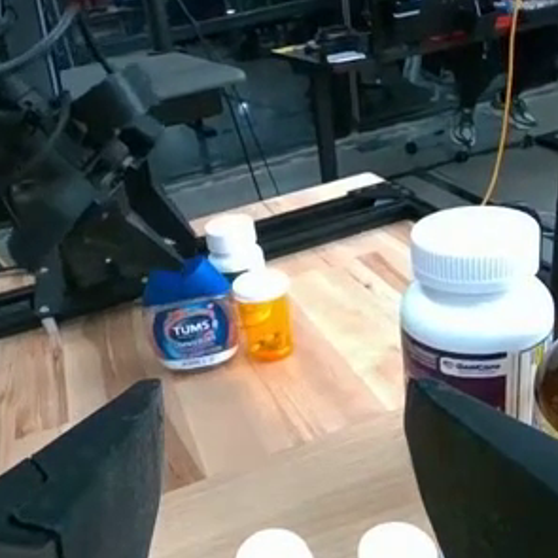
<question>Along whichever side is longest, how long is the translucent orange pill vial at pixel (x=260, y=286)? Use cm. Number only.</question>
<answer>7.3</answer>
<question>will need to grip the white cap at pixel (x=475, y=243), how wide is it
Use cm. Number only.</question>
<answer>4.8</answer>
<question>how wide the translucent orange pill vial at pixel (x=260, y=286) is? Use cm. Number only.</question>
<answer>4.0</answer>
